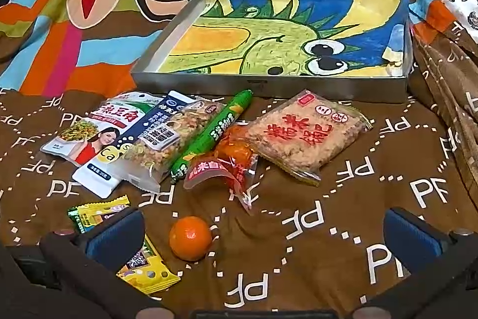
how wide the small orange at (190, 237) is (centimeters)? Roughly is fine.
3
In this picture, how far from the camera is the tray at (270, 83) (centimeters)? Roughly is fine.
42
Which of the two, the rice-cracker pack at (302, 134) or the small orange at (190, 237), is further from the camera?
rice-cracker pack
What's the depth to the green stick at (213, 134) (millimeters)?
363
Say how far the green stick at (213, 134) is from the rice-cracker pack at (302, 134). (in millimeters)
95
